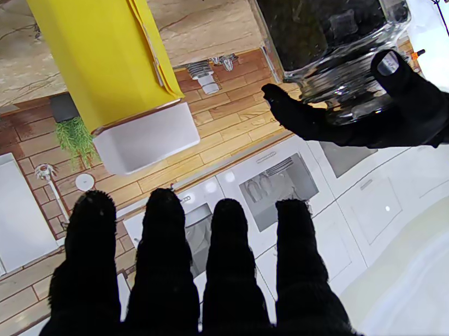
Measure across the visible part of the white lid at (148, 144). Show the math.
Actual size ≈ 3.2 cm
Edges: (138, 115), (155, 163)
Size in the image = √((155 - 138)² + (163 - 115)²) = 51 px
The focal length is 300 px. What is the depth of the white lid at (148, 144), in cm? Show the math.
Depth = focal length · actual size / size in the image = 300 · 3.2 / 51 = 18.8 cm
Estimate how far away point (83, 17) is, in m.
0.172
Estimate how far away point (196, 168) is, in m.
0.650
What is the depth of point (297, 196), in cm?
77.3
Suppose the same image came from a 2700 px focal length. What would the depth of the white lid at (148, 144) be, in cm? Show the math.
Depth = focal length · actual size / size in the image = 2700 · 3.2 / 51 = 169.4 cm
